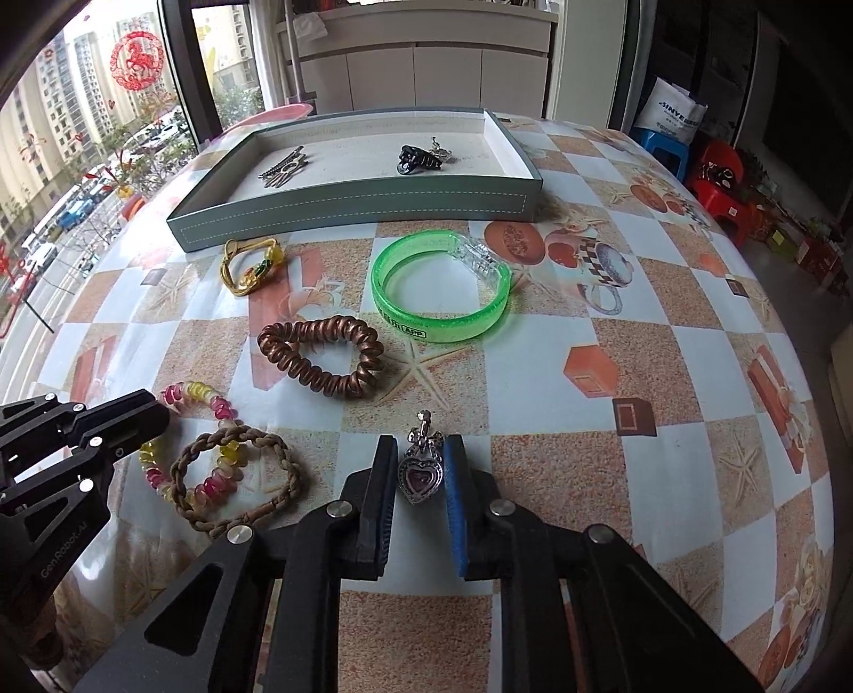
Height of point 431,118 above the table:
2 centimeters
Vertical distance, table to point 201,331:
0 centimeters
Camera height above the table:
13 centimeters
